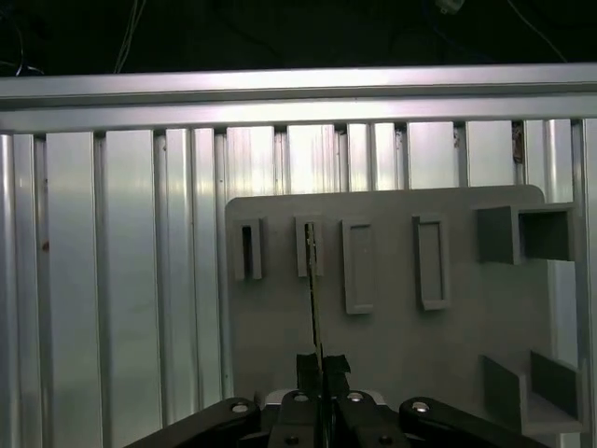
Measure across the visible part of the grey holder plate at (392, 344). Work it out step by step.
Real size ≈ 20.7 cm
Edge pixels: (230, 321), (548, 309)
Size in the image = √((548 - 230)² + (321 - 309)²) = 318 px
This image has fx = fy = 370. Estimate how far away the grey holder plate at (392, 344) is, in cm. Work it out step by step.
Depth = focal length × real size / size in the image = 370 × 20.7 / 318 = 24.1 cm
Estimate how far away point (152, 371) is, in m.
0.243
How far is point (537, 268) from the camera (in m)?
0.239
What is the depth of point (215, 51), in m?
1.064
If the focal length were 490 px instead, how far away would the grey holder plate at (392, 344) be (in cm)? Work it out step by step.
Depth = focal length × real size / size in the image = 490 × 20.7 / 318 = 31.9 cm
